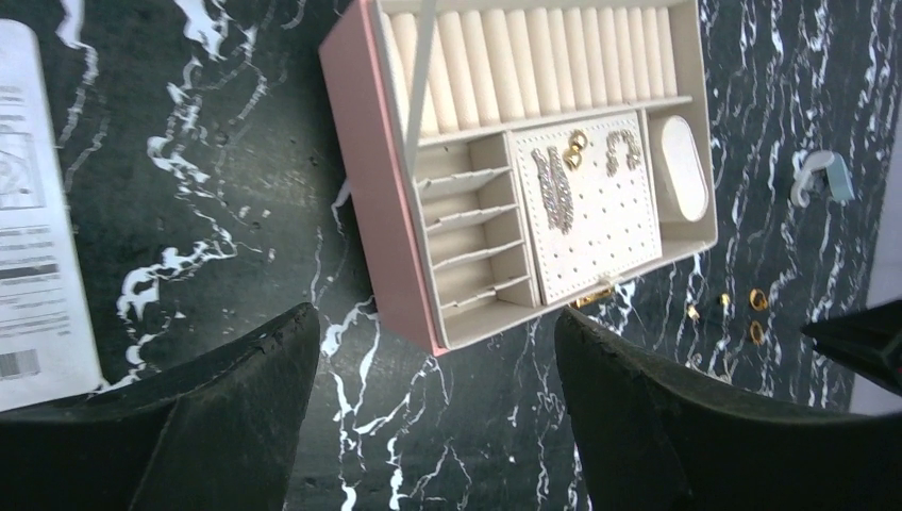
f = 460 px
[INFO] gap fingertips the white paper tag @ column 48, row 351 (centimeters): 20
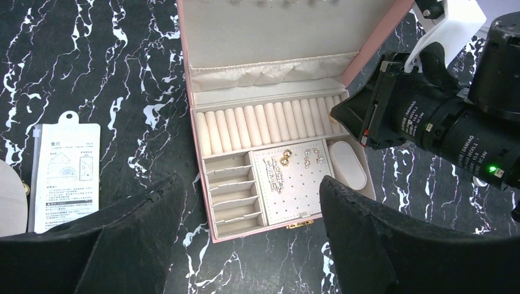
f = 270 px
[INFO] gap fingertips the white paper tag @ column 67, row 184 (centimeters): 33
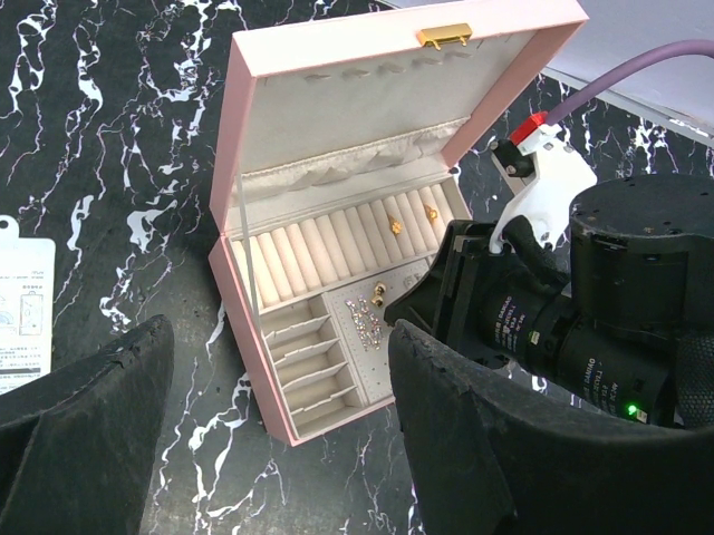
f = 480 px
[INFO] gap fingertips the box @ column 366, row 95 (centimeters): 22
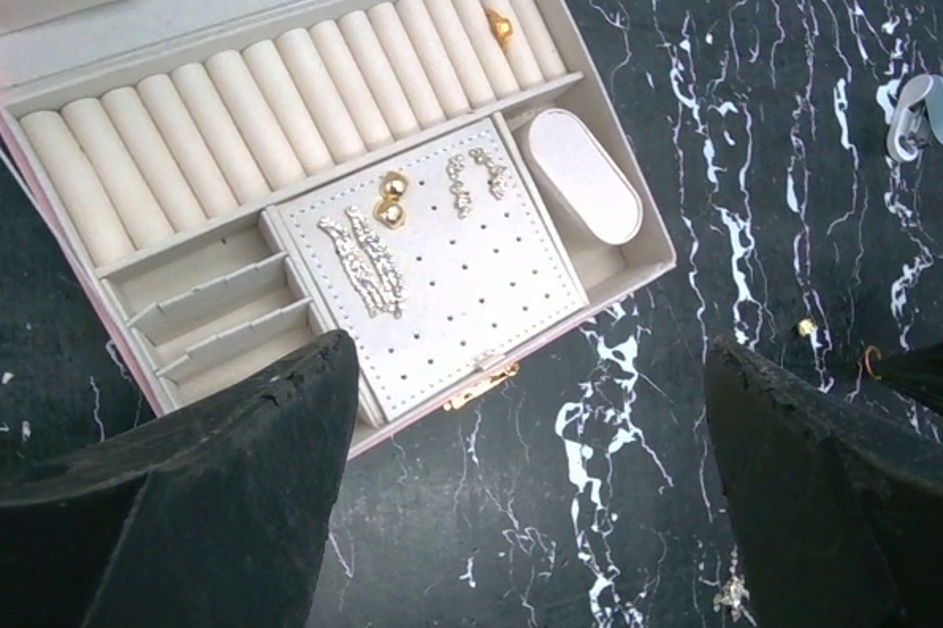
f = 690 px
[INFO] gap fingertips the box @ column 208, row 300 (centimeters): 16
